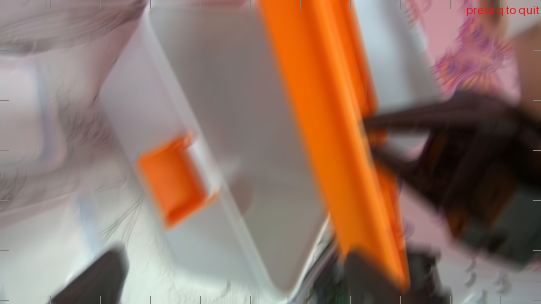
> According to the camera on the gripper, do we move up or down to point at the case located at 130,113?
up
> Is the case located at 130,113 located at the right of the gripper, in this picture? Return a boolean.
False
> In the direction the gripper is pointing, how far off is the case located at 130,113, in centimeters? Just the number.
11
